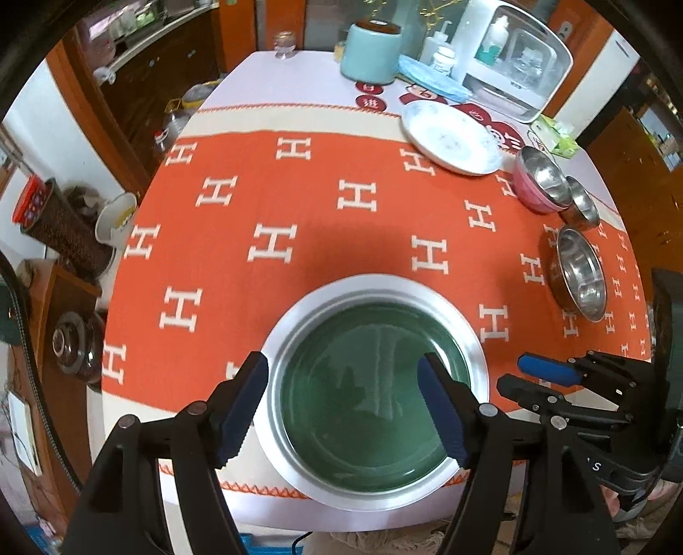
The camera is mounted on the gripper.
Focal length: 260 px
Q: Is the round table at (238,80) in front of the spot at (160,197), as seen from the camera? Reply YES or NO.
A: NO
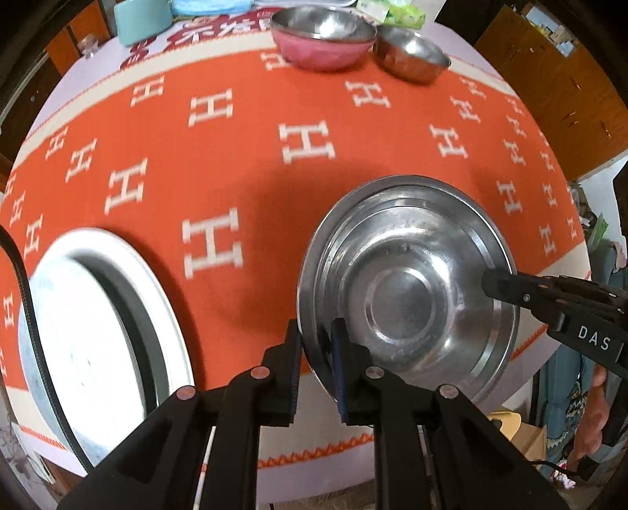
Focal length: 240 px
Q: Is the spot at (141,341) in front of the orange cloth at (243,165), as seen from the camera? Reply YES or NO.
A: YES
